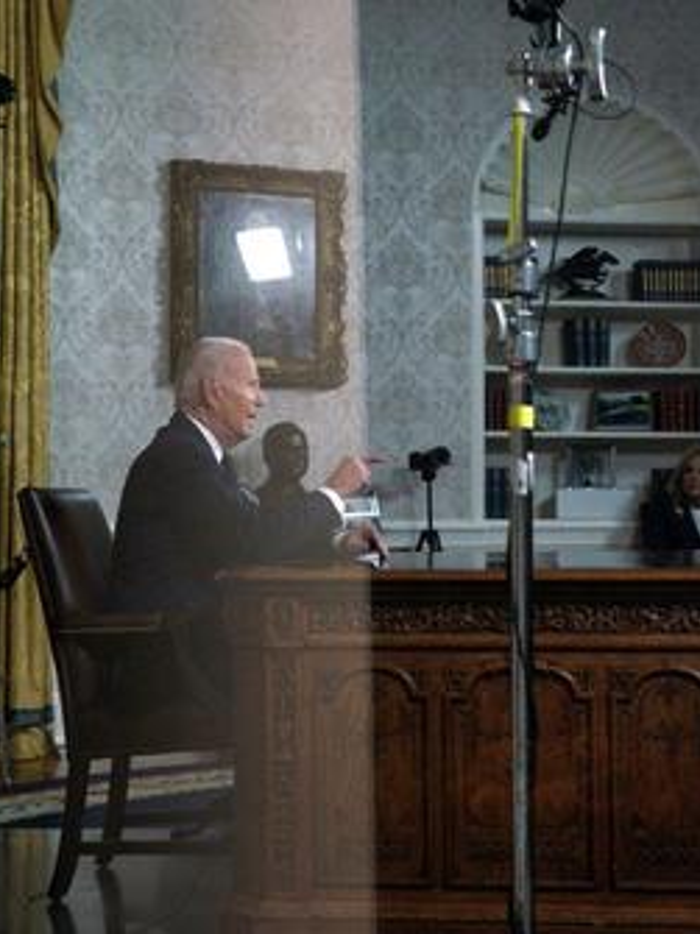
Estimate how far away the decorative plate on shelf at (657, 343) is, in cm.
655.5
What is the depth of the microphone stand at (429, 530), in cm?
608.4
